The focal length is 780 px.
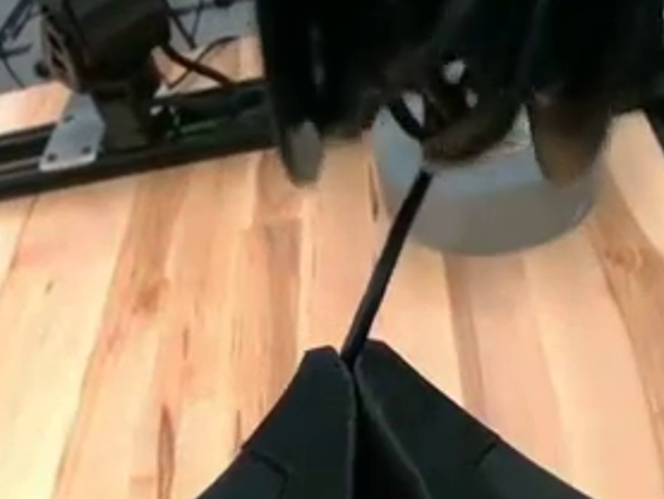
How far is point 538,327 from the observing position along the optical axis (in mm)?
429

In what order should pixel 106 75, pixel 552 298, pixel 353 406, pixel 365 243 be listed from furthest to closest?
pixel 106 75 > pixel 365 243 > pixel 552 298 > pixel 353 406

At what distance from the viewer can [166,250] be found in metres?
0.544

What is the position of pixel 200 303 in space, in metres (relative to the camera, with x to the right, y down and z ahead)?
(-0.086, 0.035, 0.499)

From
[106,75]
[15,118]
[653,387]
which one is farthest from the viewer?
[15,118]

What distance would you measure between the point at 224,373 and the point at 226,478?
15.49 inches

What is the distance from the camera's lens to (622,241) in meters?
0.460

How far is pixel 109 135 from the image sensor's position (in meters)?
0.607

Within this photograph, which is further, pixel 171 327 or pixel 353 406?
pixel 171 327

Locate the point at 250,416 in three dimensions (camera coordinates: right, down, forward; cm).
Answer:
(-4.6, 9.2, 42.8)

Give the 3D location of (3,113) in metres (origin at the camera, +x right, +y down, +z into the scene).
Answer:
(-0.322, -0.133, 0.737)

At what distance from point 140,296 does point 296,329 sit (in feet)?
0.393

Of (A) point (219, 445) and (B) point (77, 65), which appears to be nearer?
(A) point (219, 445)

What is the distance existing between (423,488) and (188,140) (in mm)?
562

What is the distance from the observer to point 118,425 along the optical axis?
44.2cm

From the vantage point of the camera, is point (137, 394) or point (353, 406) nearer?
point (353, 406)

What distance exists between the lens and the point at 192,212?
56.7 cm

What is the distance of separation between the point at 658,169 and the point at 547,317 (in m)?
0.136

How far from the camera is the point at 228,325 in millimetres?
480

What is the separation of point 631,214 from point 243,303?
0.788 feet

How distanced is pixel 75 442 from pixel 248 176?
0.776 ft

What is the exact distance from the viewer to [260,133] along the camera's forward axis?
1.951 ft

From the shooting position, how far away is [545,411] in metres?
0.392
